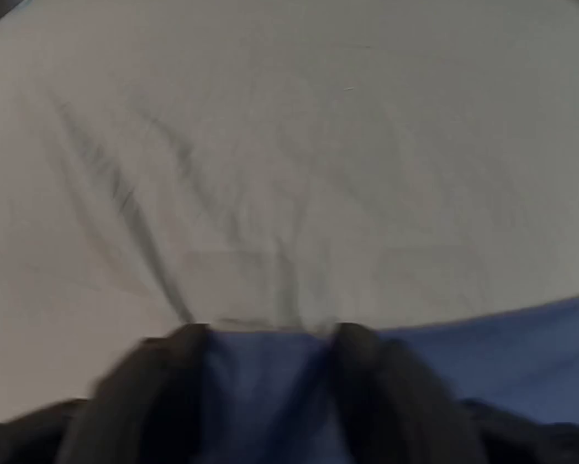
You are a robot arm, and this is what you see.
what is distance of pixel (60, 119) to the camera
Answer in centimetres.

18.9 centimetres

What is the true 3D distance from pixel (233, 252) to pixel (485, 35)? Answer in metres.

0.350 metres

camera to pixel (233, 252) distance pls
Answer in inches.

5.5 inches

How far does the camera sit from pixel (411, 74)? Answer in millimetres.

208 millimetres

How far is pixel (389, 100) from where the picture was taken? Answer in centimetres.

19.1 centimetres

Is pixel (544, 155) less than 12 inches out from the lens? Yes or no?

Yes

